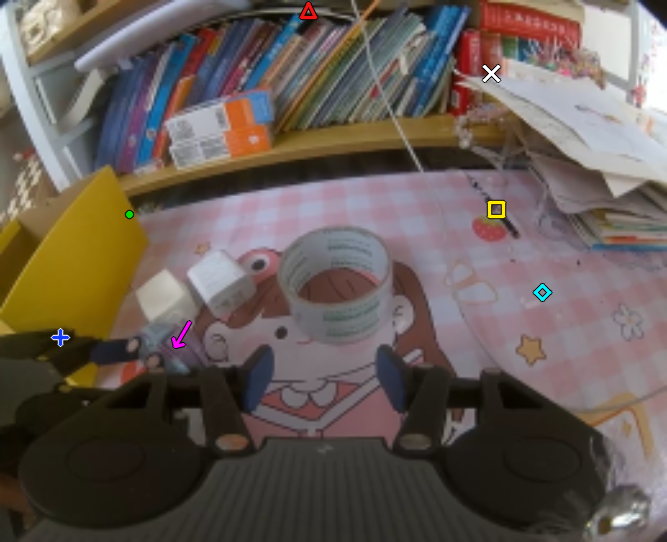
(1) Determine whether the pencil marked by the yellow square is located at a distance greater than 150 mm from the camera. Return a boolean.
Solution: True
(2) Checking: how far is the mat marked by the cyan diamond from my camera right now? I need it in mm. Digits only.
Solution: 219
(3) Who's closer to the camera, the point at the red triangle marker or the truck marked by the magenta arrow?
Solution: truck marked by the magenta arrow
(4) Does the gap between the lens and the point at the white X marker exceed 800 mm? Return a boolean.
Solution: False
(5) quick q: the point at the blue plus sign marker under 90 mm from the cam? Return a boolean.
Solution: False
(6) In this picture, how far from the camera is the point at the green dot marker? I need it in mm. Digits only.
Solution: 310
